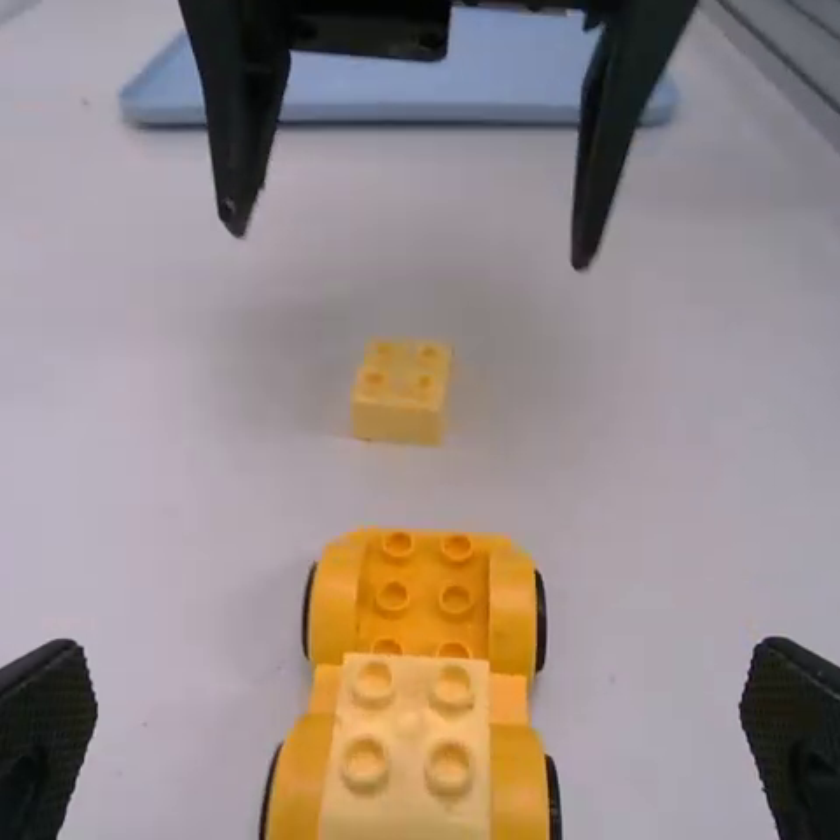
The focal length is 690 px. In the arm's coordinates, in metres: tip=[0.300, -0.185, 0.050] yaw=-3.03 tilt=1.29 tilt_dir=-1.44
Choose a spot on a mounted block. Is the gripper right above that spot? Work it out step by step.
Mounted block: pixel (410, 744)
Spot straight below the gripper: (443, 798)
Offset right in the image: about -0.006 m
Offset up in the image: about 0.010 m
Image right, in the arm's axes = (cos(yaw), sin(yaw)) = (cos(-3.03), sin(-3.03)) = (-0.994, -0.111)
Image up, in the arm's axes = (-sin(yaw), cos(yaw)) = (0.111, -0.994)
Move = offset right * image right + offset up * image up = -0.006 * (-0.994, -0.111) + 0.010 * (0.111, -0.994) = (0.007, -0.009) m
Goal = tip + move = (0.300, -0.185) + (0.007, -0.009) = (0.307, -0.194) m
Length of the move = sqrt(0.007^2 + (-0.009)^2) = 0.011 m
Lined up (within 0.02 m)? 0.011 < 0.02, so yes
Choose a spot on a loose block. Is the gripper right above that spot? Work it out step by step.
Loose block: pixel (401, 417)
Spot straight below the gripper: (443, 798)
Offset right in the image: about -0.012 m
Offset up in the image: about 0.132 m
Image right, in the arm's axes = (cos(yaw), sin(yaw)) = (cos(-3.03), sin(-3.03)) = (-0.994, -0.111)
Image up, in the arm's axes = (-sin(yaw), cos(yaw)) = (0.111, -0.994)
Move = offset right * image right + offset up * image up = -0.012 * (-0.994, -0.111) + 0.132 * (0.111, -0.994) = (0.027, -0.130) m
Goal = tip + move = (0.300, -0.185) + (0.027, -0.130) = (0.327, -0.315) m
Length of the move = sqrt(0.027^2 + (-0.130)^2) = 0.133 m
Lined up (within 0.02 m)? 0.133 >= 0.02, so no
